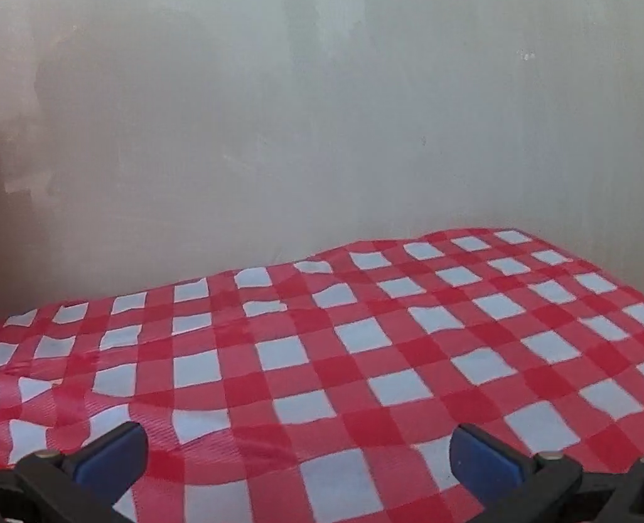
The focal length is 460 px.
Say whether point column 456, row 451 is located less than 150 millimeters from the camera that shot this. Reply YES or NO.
YES
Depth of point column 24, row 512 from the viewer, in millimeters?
about 68 millimeters
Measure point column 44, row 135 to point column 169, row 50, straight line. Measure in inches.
about 5.3 inches
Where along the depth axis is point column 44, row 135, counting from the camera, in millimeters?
about 357 millimeters
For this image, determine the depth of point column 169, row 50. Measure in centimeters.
about 36.7 centimeters
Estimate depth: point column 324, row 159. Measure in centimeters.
about 43.9 centimeters
